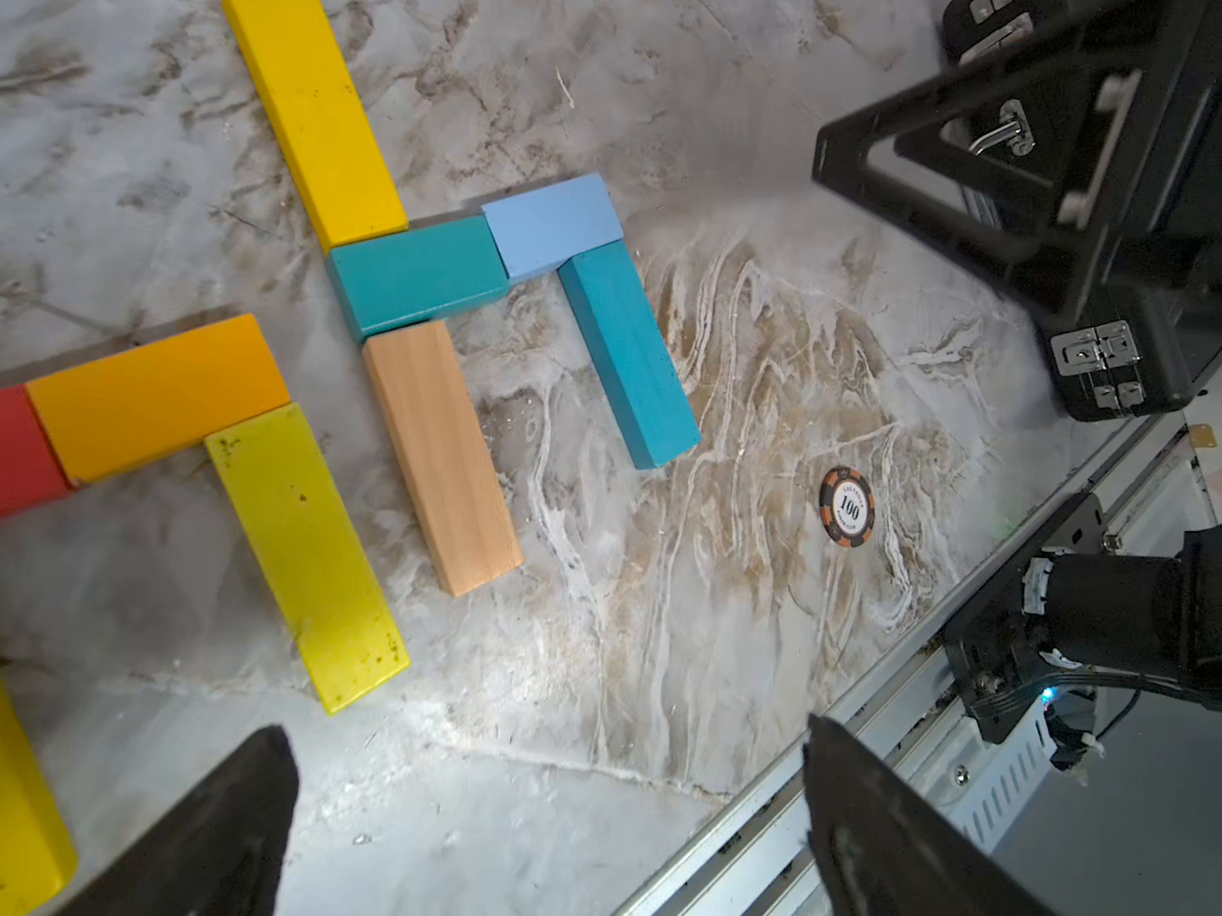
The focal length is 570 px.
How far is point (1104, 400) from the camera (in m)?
0.39
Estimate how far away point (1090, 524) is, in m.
0.40
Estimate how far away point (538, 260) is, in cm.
22.7
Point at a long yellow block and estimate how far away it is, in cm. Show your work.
Location: (272, 2)
Edges: (269, 118), (352, 84)
Apparent span = sqrt((352 - 269)**2 + (118 - 84)**2) = 90 px
True span ~ 3.1 cm
Depth = focal length * true span / apparent span = 570 * 3.1 / 90 = 19.6 cm
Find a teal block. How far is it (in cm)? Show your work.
Location: (599, 278)
Edges: (589, 251), (671, 459)
Apparent span = sqrt((671 - 589)**2 + (459 - 251)**2) = 224 px
True span ~ 8.9 cm
Depth = focal length * true span / apparent span = 570 * 8.9 / 224 = 22.6 cm
